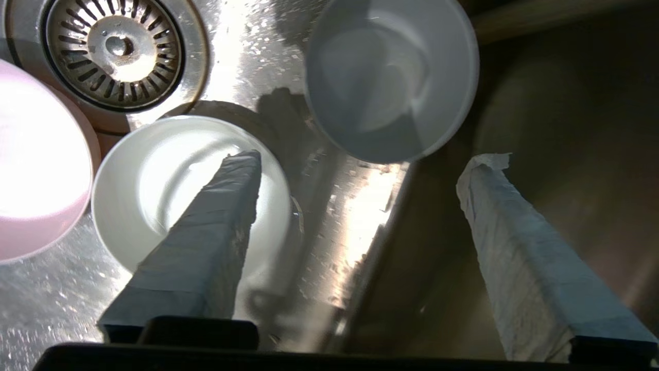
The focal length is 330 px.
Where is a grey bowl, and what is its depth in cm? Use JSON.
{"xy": [391, 77], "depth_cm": 27.1}
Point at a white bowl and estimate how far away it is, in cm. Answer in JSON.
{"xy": [155, 181], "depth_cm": 24.8}
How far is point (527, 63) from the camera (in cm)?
20.1
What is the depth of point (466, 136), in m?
0.237
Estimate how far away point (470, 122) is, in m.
0.237
